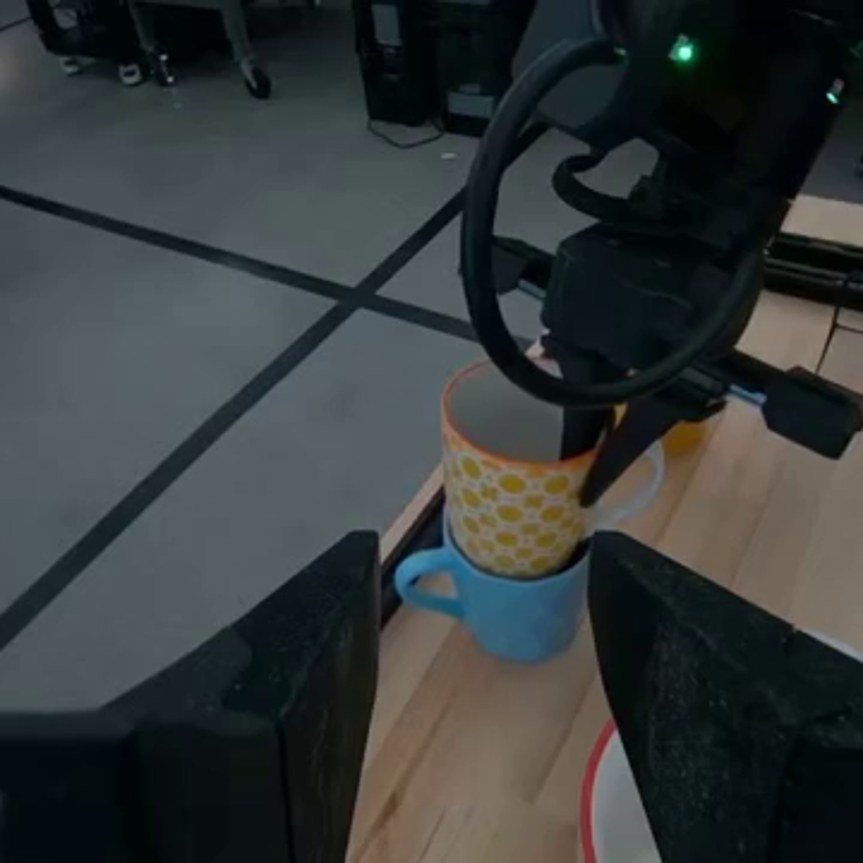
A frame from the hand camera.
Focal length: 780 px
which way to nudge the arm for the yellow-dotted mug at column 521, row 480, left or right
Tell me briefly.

Looks like right.

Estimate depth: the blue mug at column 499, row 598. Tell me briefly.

Roughly 16.4 inches from the viewpoint.

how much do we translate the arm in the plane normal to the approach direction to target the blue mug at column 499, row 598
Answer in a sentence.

Move 1.1 inches right and 6.6 inches down.

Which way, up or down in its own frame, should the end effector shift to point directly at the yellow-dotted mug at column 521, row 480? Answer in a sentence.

It's down in the gripper's frame.

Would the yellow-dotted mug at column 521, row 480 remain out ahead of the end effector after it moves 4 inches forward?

Yep

